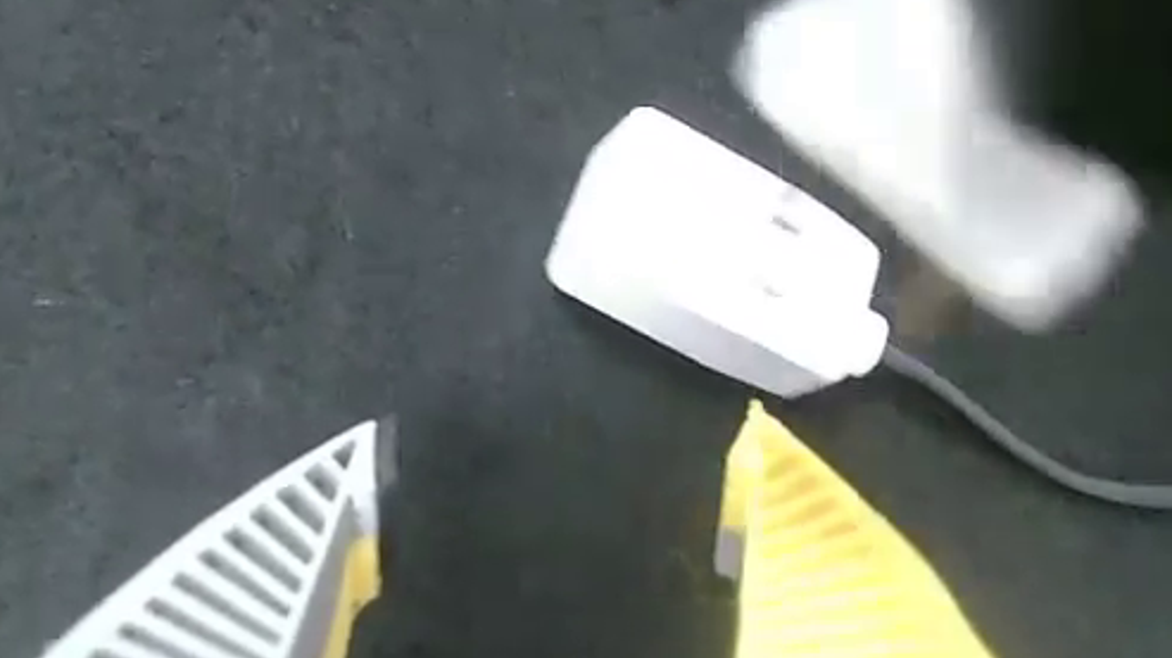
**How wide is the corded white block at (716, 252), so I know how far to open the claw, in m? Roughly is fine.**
0.03 m

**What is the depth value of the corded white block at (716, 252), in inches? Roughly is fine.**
7 in

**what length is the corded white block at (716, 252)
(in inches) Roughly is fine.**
2 in

